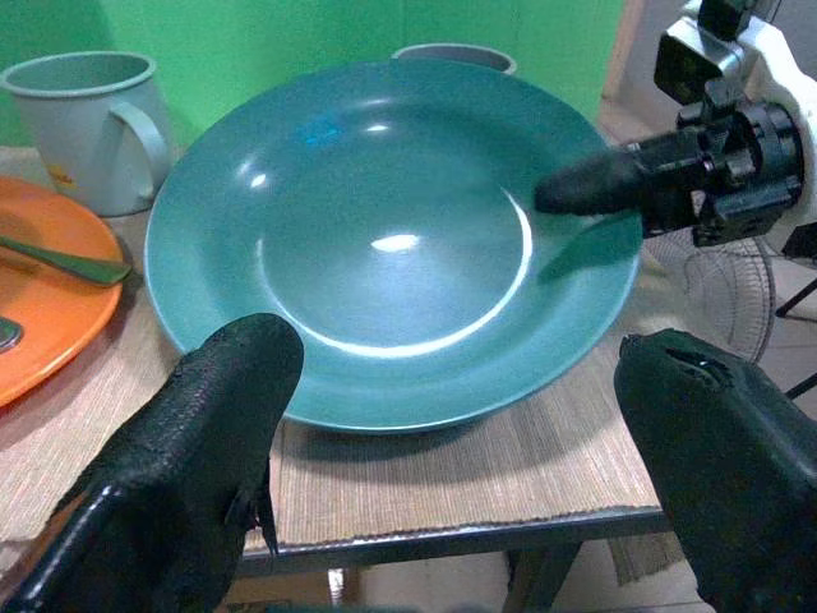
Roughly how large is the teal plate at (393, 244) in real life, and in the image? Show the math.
True size: about 20.8 cm
Endpoints: (179, 347), (602, 146)
Apparent size = sqrt((602 - 179)^2 + (347 - 146)^2) = 468 px
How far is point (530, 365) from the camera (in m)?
0.20
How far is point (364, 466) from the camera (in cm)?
19.5
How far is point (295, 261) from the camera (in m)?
0.26
